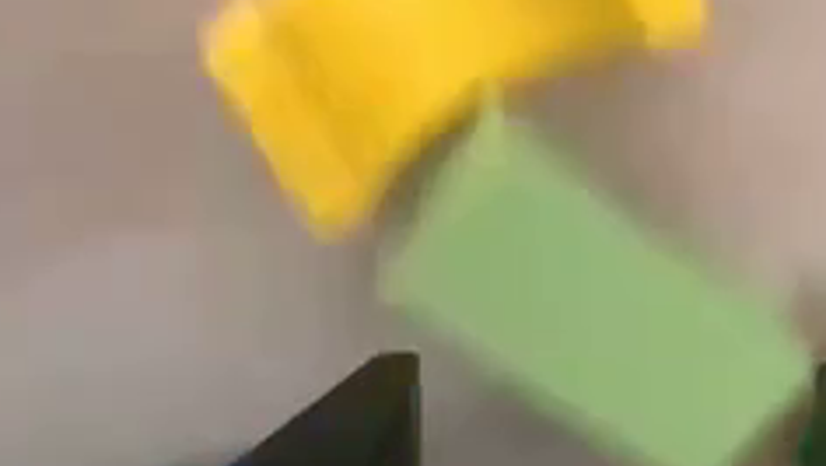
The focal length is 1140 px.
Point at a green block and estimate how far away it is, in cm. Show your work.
Pixel: (652, 355)
Opposite edges: (426, 193), (761, 429)
Size in the image = √((761 − 426)² + (429 − 193)²) = 410 px
True size ≈ 6.2 cm
Depth = focal length × true size ÷ size in the image = 1140 × 6.2 ÷ 410 = 17.2 cm
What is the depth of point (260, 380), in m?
0.20
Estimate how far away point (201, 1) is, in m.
0.17
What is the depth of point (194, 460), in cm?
20.0
